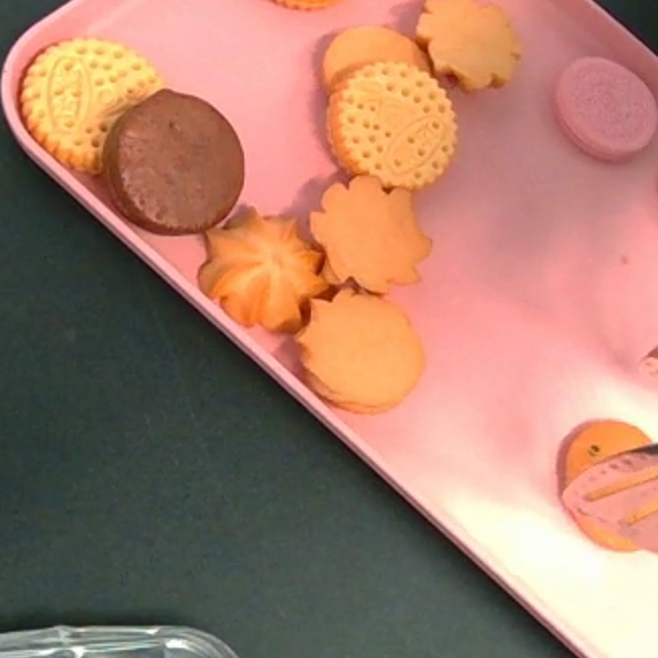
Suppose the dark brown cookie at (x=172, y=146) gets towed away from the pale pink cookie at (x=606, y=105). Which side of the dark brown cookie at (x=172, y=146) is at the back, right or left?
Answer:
right
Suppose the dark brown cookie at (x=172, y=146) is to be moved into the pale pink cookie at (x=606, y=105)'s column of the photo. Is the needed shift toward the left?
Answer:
no
